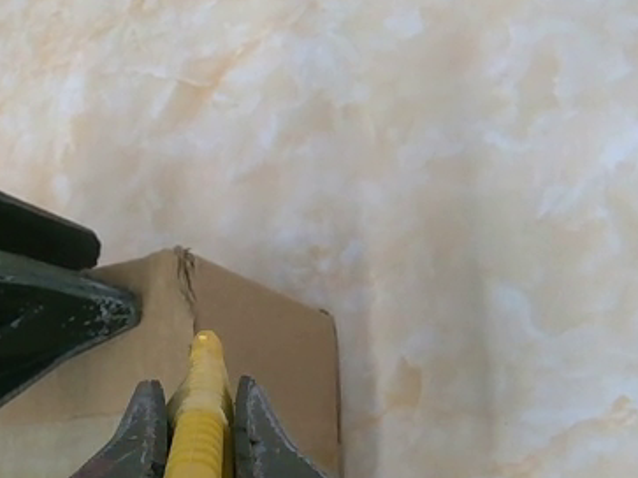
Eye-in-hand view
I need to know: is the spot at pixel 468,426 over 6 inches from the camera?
yes
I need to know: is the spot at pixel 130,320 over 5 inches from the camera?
yes
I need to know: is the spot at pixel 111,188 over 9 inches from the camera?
yes
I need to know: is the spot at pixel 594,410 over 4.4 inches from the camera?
yes
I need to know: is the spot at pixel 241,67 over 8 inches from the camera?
yes
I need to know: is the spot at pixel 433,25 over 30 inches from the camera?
no
